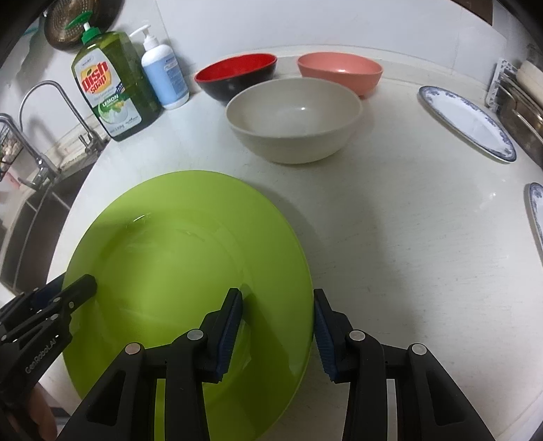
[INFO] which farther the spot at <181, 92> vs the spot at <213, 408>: the spot at <181, 92>
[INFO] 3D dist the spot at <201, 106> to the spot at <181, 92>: 6.1 cm
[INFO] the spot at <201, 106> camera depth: 30.9 cm
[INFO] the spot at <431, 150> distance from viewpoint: 19.3 cm
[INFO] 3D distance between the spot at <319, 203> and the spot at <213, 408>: 16.2 cm
